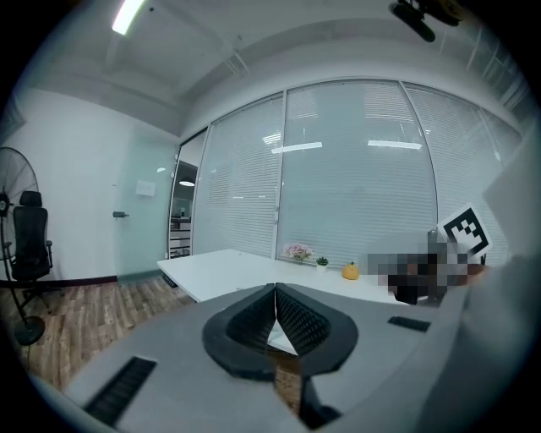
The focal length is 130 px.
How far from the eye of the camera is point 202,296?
0.371 meters

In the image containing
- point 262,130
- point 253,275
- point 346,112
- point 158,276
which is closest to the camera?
point 253,275

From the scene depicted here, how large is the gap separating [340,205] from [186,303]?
1885 mm

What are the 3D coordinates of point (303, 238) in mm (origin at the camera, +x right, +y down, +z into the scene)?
(203, 128, 823)

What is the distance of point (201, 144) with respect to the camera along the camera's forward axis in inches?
67.36

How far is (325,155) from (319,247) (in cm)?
61.9

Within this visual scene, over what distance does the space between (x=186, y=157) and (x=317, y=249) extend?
259.1 centimetres

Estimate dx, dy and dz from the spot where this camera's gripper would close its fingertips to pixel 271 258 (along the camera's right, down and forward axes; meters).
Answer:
(-0.011, 0.230, 0.776)

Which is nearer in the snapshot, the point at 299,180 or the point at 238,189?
the point at 299,180

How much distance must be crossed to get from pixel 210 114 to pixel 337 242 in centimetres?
221.5

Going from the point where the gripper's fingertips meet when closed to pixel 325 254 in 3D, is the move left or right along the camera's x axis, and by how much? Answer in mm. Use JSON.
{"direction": "right", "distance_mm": 328}

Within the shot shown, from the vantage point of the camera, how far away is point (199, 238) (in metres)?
1.296

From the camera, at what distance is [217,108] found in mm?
1366

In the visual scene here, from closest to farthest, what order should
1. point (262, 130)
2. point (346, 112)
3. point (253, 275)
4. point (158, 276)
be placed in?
point (253, 275), point (346, 112), point (262, 130), point (158, 276)

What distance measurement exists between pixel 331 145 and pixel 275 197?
543mm

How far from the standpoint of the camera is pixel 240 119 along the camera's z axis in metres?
1.185

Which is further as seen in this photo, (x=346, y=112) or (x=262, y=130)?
(x=262, y=130)

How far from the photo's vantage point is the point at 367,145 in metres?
0.654

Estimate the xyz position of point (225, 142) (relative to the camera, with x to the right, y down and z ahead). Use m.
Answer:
(-0.520, -0.846, 1.246)

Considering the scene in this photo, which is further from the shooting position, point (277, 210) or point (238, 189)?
point (238, 189)

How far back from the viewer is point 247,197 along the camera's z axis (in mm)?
1037

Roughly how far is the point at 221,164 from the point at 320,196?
1.035m

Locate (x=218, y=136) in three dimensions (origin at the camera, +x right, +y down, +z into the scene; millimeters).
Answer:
(-648, -992, 1319)

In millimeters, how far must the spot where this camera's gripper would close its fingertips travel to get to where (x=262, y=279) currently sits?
519

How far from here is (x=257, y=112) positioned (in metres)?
1.091

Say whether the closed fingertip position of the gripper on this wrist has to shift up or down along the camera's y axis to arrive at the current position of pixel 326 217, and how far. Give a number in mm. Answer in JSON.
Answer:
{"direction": "up", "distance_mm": 59}

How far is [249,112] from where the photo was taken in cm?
113.9
